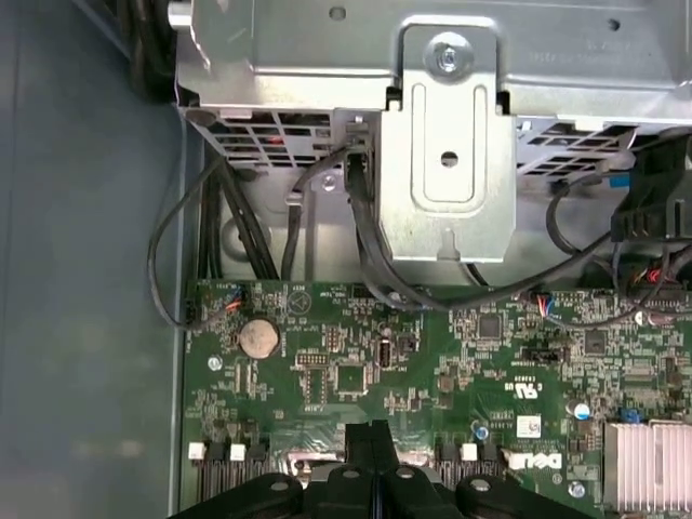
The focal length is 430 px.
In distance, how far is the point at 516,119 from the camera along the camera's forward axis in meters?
0.152

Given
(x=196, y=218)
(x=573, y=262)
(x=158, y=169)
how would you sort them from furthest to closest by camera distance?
1. (x=196, y=218)
2. (x=573, y=262)
3. (x=158, y=169)

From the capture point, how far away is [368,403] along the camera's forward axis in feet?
0.748

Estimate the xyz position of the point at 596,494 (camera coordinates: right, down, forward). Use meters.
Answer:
(0.136, 0.124, 0.228)

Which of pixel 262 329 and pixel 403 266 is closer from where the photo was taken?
pixel 262 329

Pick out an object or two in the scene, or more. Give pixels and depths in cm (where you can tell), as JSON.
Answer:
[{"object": "circuit board", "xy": [346, 372], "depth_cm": 22.8}, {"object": "drive cage", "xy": [449, 162], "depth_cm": 15.3}, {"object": "cables", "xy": [366, 244]}]

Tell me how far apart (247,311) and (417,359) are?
9.4cm

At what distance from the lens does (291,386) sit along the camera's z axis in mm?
227

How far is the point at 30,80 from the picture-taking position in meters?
0.107

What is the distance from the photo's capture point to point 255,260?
9.41 inches

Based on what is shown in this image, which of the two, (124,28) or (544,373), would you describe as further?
(544,373)

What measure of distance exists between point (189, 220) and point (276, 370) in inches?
3.68

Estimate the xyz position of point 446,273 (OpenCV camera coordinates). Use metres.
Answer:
(0.058, 0.005, 0.244)

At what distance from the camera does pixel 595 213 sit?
24.8 centimetres

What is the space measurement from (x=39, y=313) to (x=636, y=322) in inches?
10.60

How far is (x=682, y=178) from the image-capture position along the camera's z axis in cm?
15.8

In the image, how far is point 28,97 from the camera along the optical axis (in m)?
0.106

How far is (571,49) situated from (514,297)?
4.87 inches
